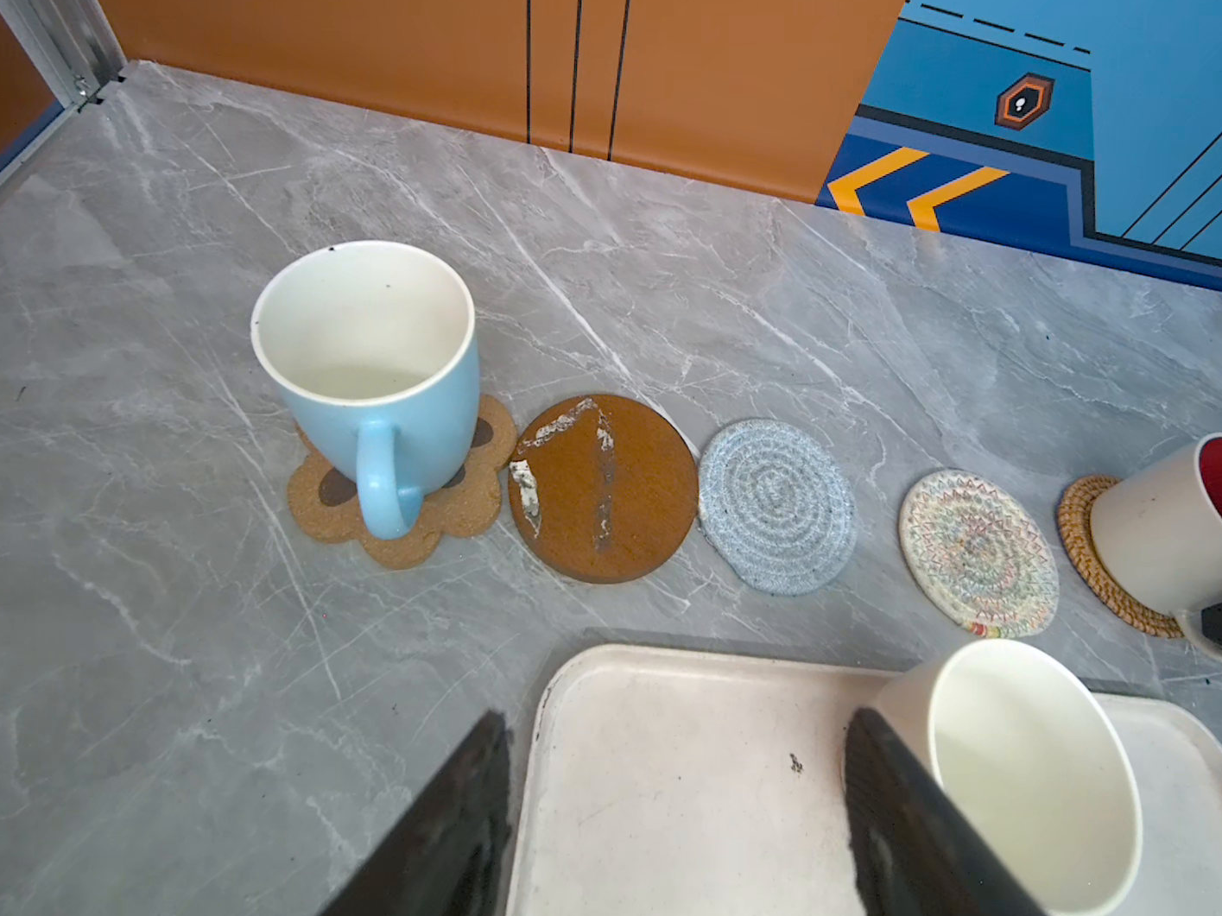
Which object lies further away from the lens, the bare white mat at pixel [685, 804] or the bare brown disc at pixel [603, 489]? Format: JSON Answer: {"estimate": "bare brown disc"}
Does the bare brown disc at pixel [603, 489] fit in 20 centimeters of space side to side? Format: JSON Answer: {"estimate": true}
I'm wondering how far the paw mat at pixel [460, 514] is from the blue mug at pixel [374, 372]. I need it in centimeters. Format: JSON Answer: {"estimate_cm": 8.2}
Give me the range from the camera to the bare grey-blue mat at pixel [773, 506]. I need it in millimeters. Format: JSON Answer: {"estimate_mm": 354}
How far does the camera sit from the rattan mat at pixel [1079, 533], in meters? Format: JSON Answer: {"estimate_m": 0.394}
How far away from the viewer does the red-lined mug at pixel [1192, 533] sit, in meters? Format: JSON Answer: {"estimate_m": 0.324}
